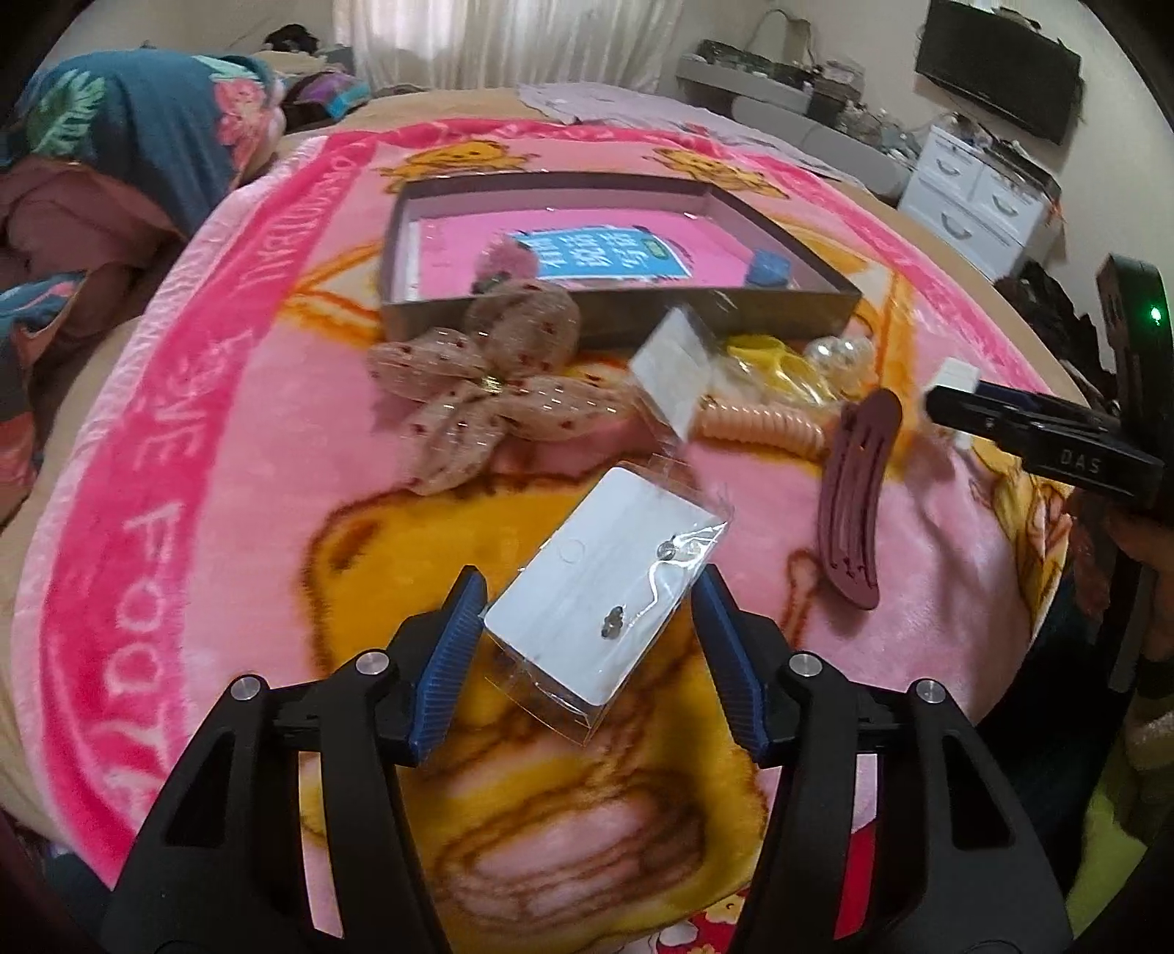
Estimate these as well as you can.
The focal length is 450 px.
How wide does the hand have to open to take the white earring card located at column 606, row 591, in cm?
3.9 centimetres
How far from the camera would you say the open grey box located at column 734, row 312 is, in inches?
9.3 inches
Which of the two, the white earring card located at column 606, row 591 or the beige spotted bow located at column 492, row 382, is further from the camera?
the beige spotted bow
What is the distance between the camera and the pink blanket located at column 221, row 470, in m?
0.161 metres
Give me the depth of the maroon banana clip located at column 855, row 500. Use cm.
17.1 centimetres
